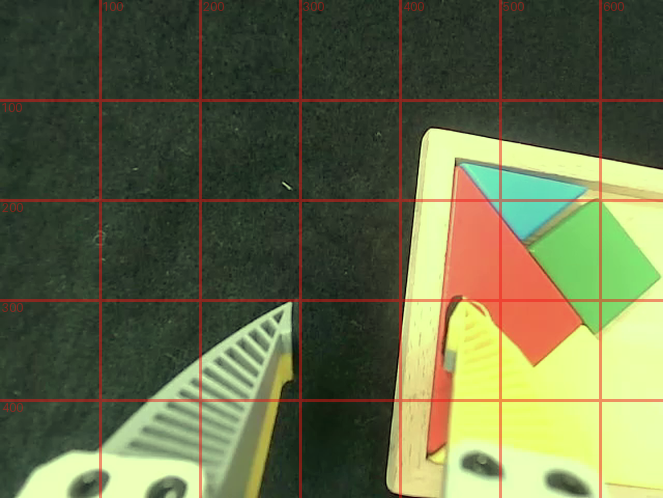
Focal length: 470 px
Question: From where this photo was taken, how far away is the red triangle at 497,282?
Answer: approx. 0.153 metres

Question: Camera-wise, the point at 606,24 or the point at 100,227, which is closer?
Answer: the point at 100,227

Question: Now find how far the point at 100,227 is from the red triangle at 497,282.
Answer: approx. 0.132 metres

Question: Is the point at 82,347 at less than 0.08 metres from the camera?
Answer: no

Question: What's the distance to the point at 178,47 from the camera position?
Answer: approx. 0.174 metres

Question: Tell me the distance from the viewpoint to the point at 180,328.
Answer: approx. 0.153 metres

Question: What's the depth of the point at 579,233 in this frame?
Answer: approx. 0.162 metres

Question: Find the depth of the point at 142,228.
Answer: approx. 0.159 metres

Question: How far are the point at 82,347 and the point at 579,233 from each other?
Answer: approx. 0.168 metres

